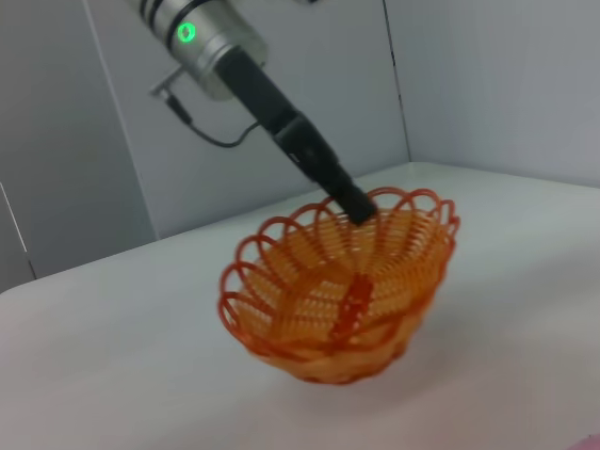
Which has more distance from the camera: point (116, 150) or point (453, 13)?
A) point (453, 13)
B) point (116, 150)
B
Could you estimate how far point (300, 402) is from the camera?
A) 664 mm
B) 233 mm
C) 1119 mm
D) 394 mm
D
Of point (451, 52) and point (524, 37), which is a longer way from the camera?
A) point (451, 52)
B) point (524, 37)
A
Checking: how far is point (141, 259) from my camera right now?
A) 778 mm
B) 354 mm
A
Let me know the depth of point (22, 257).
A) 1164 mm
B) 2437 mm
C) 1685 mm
A
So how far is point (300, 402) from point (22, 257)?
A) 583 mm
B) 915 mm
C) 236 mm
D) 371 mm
B
